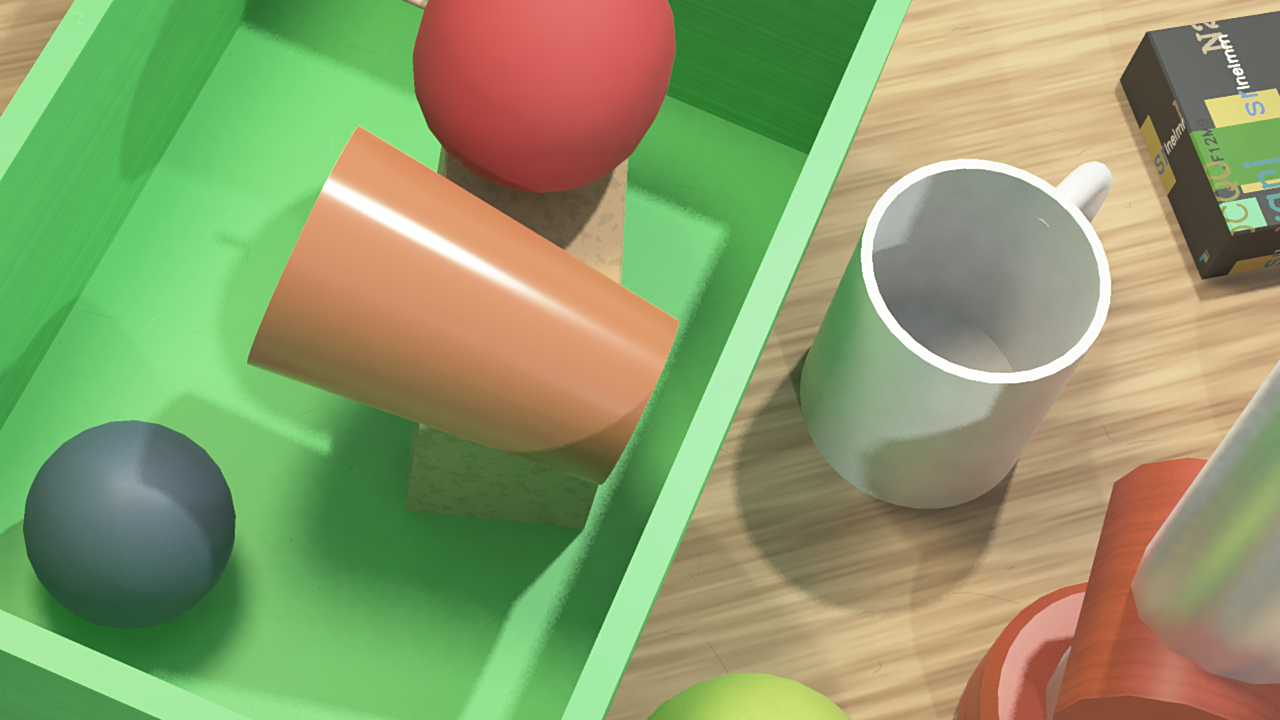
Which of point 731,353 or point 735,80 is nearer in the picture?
point 731,353

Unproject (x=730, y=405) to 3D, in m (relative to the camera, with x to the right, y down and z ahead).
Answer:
(0.023, 0.011, 0.669)

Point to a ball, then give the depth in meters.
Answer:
[129, 524], 0.697 meters

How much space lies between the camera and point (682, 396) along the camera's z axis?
80.1 centimetres

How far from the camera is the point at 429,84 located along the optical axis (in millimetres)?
714

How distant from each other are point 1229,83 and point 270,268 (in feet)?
1.02

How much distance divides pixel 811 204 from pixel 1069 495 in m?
0.16

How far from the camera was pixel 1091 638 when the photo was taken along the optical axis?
0.67 meters

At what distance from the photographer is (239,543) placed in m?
0.76

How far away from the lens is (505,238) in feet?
2.24

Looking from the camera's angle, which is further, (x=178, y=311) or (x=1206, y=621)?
(x=178, y=311)

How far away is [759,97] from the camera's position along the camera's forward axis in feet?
2.73

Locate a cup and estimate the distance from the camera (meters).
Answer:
[460, 318], 0.671 meters

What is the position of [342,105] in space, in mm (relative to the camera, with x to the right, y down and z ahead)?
(-93, -79, 830)

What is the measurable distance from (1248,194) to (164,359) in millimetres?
338

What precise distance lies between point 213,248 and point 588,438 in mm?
173

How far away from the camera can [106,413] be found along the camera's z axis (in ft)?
2.52

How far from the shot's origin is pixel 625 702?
2.481ft

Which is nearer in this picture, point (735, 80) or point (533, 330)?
point (533, 330)
